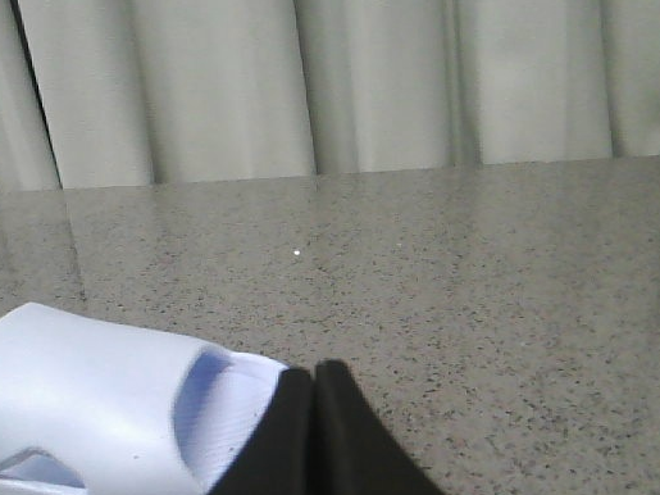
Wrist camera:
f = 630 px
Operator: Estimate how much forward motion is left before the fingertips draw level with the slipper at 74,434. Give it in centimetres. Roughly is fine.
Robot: 7
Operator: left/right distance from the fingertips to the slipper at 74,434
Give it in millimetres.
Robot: left 78
